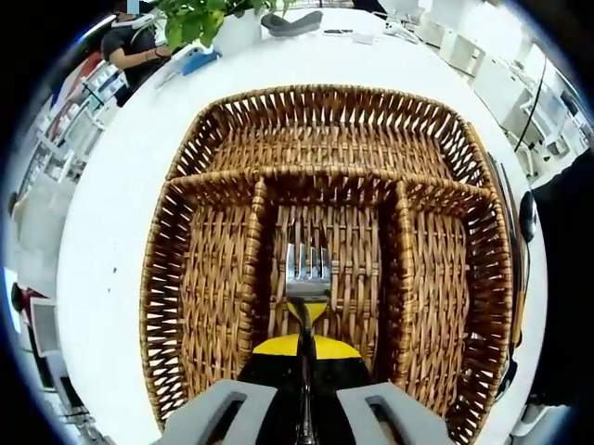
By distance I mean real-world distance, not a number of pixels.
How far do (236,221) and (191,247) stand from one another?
0.156 feet

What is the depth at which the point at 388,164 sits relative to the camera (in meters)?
0.153

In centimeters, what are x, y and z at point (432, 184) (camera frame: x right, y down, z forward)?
(8.0, -3.6, 10.4)

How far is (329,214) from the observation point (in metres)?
0.143

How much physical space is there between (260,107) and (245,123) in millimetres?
28

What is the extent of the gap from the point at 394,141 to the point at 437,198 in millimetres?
79

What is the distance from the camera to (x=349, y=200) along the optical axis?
0.136m

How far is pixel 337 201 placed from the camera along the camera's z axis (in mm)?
138

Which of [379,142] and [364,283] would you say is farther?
[379,142]

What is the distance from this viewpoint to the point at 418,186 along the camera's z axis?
108 mm

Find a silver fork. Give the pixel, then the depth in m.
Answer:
(307, 273), 0.117 m

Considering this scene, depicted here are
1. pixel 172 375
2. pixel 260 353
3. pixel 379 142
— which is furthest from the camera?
pixel 379 142

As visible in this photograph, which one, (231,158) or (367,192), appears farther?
(231,158)

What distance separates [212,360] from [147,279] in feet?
0.263

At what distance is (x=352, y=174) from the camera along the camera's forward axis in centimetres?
10.8

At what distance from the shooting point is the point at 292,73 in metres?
0.222

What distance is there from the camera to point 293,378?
6.2cm

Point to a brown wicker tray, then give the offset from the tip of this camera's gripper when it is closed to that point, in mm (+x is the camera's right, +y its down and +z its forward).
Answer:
(316, 93), offset (10, -185, 16)

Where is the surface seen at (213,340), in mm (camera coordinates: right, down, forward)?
(-74, 78, 126)
